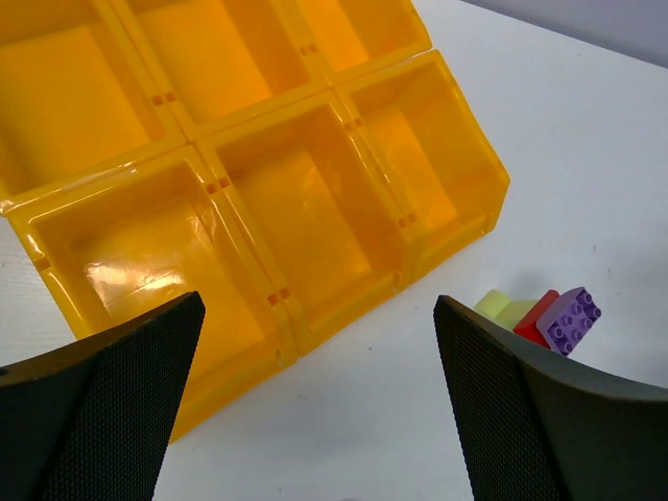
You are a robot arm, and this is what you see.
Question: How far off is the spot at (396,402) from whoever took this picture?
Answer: About 385 millimeters from the camera.

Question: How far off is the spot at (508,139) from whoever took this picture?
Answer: About 485 millimeters from the camera.

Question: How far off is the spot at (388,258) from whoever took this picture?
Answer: About 360 millimeters from the camera.

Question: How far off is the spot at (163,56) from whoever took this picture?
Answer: About 359 millimeters from the camera.

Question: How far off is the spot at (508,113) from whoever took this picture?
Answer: About 491 millimeters from the camera.

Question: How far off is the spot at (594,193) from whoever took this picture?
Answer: About 520 millimeters from the camera.

